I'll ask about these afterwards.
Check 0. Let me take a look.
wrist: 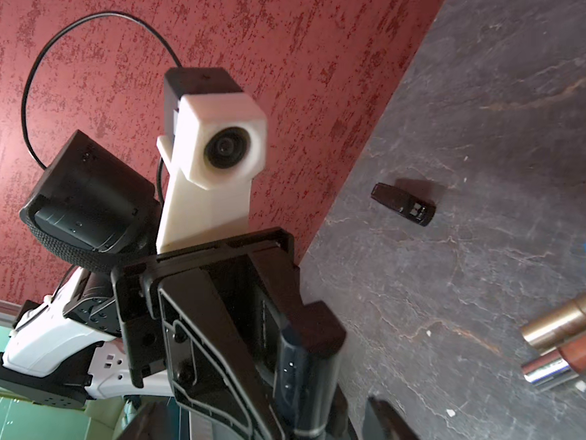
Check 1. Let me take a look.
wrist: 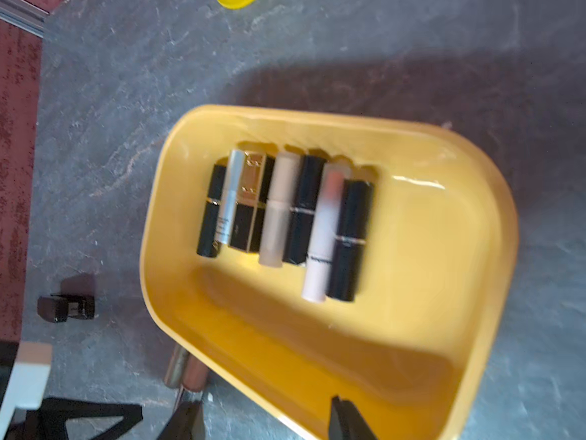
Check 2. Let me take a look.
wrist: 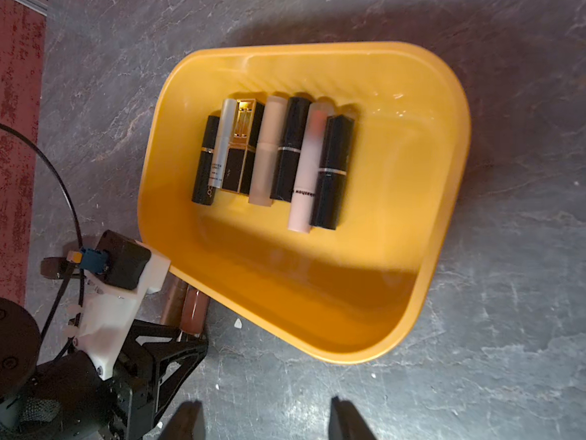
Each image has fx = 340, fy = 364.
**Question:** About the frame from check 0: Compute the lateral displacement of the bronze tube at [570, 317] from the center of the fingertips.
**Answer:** right: 24.7 centimeters

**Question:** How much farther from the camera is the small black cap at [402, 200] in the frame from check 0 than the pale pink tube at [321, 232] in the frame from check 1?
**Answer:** 20.8 centimeters

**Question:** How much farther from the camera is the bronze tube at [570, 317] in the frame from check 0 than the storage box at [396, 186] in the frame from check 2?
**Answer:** 3.8 centimeters

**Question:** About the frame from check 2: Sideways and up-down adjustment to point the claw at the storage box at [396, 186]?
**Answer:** right: 9.1 centimeters, up: 0.9 centimeters

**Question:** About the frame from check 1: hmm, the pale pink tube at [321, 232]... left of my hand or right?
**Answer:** right

